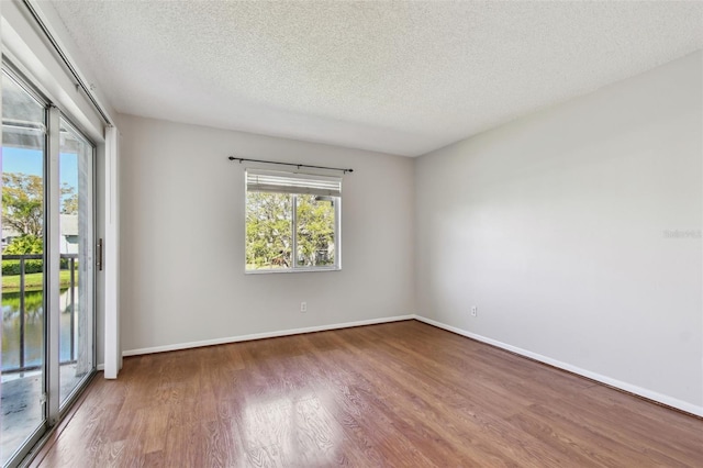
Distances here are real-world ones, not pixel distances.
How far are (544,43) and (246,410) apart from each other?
3.31 m

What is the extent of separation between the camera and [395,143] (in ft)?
14.7

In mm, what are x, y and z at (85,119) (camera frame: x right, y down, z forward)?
(-2009, -866, 2463)

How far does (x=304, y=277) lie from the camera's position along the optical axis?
4.31 metres

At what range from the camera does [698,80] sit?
7.61 feet

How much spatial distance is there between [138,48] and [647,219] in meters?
4.01

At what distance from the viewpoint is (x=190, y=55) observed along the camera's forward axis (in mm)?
2363

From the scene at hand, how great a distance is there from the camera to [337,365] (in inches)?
126

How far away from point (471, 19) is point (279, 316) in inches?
142

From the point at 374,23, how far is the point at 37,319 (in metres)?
2.72

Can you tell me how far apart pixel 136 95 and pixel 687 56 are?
4430 millimetres

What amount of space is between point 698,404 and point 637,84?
7.99 ft

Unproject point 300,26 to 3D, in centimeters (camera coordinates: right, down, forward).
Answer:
(-32, -131, 206)

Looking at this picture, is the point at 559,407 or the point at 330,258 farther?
the point at 330,258

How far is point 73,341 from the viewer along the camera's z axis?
261cm

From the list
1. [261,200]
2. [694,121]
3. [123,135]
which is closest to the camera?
[694,121]

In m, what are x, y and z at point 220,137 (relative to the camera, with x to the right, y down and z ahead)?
(-1.55, -1.14, 3.86)

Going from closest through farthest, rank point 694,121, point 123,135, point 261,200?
1. point 694,121
2. point 123,135
3. point 261,200

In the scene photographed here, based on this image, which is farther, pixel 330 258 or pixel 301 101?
pixel 330 258

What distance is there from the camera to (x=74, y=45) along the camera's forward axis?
7.13ft

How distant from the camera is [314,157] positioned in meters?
4.41

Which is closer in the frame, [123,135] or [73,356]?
[73,356]

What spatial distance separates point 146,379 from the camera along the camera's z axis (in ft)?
9.43
